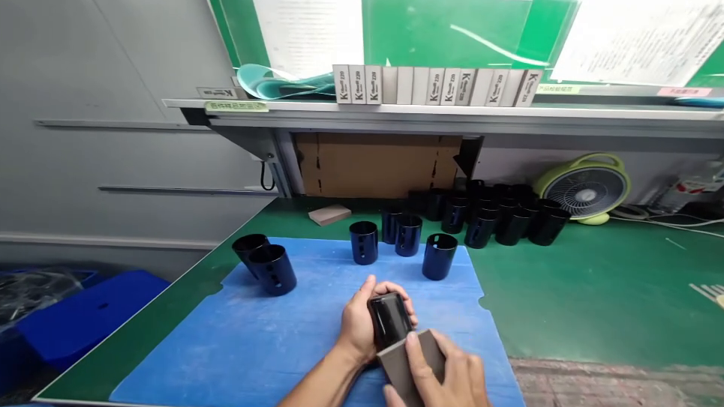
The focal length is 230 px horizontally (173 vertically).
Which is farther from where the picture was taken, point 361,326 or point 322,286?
point 322,286

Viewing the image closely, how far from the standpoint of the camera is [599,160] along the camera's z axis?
50.6cm

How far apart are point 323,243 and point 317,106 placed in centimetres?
39.1

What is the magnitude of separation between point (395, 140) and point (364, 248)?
435 mm

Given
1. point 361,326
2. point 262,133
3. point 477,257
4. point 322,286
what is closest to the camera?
point 361,326

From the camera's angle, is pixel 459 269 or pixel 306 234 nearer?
pixel 459 269

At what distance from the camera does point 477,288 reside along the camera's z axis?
416 mm

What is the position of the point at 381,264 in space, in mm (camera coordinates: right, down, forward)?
(43, 175, 498)

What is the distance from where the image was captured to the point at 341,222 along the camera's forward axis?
663 mm

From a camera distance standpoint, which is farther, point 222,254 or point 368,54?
point 222,254

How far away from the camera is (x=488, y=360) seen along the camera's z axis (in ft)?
0.988

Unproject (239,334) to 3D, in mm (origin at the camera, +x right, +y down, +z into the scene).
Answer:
(-180, 260, 377)

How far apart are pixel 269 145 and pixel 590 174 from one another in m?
0.876

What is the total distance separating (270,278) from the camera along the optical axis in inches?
16.05

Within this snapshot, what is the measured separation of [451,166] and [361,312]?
23.44 inches

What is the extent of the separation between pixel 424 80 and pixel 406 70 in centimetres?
3.5

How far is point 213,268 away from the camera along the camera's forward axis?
533mm

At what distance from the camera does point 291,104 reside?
0.422m

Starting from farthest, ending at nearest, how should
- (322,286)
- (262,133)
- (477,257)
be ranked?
(262,133)
(477,257)
(322,286)

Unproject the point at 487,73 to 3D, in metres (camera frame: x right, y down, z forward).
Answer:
(0.195, -0.269, 0.337)

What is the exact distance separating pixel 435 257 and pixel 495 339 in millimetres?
179

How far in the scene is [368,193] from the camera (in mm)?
790

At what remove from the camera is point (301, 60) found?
527mm
